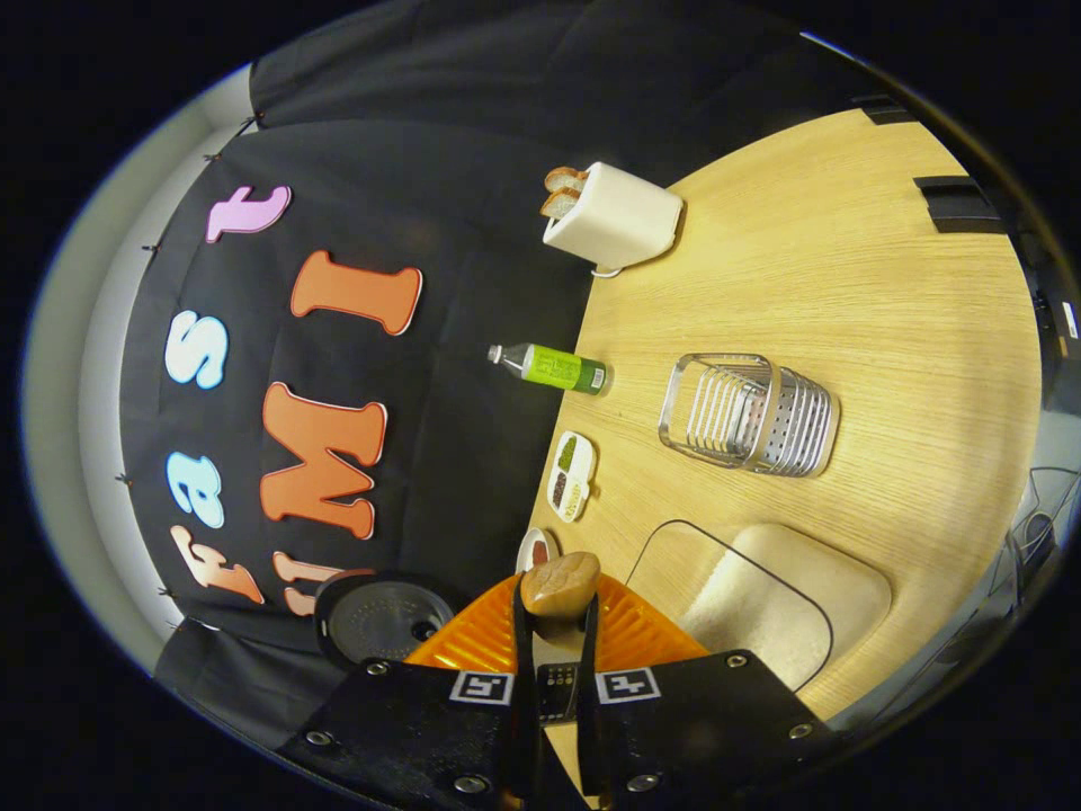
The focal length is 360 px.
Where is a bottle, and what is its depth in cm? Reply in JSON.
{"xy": [550, 367], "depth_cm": 52.7}
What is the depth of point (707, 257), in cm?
37.1
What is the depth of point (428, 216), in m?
0.642
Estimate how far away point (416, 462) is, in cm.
74.7
